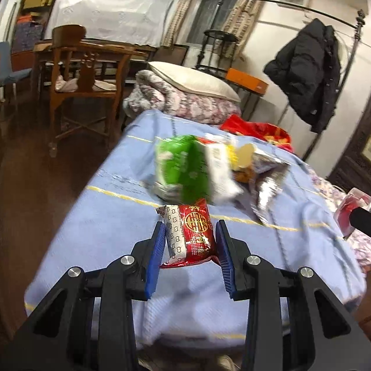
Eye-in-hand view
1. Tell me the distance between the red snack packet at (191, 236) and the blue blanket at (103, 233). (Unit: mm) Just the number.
98
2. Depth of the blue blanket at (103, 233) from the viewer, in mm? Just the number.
161
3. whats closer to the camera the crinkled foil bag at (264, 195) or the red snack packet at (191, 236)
red snack packet
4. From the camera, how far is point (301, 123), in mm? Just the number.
1237
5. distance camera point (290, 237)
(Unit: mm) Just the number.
228
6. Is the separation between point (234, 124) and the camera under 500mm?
No.
